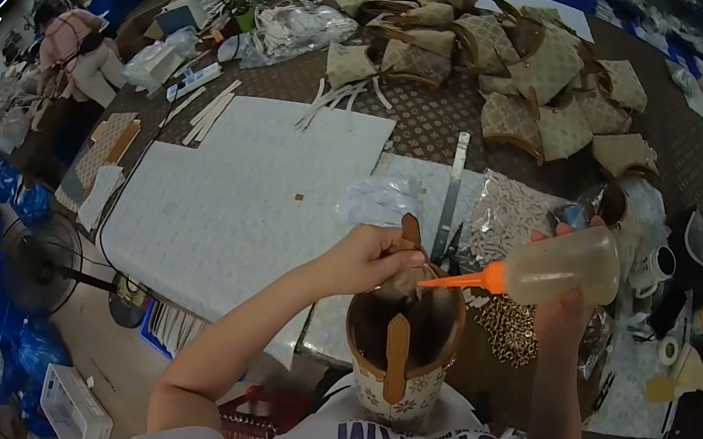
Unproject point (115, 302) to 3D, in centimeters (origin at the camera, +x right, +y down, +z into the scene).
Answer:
(-156.2, 50.9, 165.7)

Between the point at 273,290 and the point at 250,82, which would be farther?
the point at 250,82

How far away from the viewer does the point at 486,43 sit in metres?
0.808

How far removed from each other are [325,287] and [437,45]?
0.819 meters

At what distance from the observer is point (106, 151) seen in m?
1.105

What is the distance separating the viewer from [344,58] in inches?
37.26

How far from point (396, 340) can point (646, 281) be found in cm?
75.9

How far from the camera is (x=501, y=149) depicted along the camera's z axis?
804 millimetres

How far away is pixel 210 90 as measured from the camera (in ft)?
3.646

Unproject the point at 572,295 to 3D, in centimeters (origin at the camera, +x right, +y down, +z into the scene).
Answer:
(18.1, 5.9, 21.3)

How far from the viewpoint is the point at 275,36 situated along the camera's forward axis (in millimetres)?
1121

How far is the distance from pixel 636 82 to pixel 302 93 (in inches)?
46.42

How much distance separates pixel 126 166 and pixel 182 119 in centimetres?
29.3

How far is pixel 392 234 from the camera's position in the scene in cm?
34.3

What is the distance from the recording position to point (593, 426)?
0.475 meters

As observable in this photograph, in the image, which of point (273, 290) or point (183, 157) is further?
point (183, 157)

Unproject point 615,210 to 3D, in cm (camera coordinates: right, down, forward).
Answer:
(66.1, -3.7, 61.0)

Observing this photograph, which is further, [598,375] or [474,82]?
[474,82]

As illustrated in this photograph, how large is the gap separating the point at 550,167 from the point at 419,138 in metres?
0.380

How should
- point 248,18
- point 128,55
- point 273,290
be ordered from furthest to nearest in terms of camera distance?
point 128,55
point 248,18
point 273,290

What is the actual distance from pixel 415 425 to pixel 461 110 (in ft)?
2.811

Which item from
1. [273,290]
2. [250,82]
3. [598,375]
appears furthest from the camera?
[250,82]

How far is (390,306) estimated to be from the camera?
39.4cm
